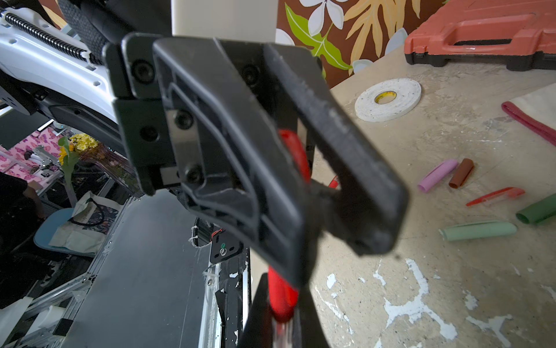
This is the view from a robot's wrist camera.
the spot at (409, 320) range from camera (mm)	201
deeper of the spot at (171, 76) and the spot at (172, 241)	spot at (172, 241)
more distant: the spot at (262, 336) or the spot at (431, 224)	spot at (431, 224)
